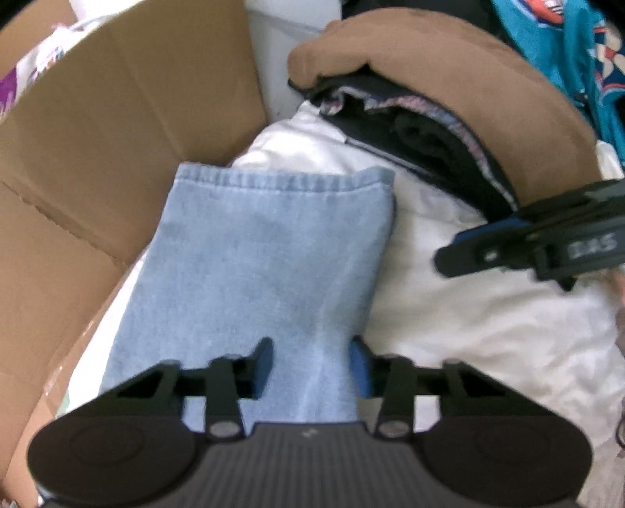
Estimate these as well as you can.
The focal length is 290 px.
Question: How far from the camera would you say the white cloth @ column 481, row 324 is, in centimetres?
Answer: ~17.6 cm

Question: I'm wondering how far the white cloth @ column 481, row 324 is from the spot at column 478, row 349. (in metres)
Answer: ~0.018 m

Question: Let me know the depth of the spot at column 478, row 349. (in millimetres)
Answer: ~170 mm

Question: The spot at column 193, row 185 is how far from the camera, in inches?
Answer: ~9.3 in

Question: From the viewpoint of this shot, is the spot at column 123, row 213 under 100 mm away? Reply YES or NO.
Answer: NO

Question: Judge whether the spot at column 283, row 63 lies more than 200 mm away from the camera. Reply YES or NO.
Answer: YES

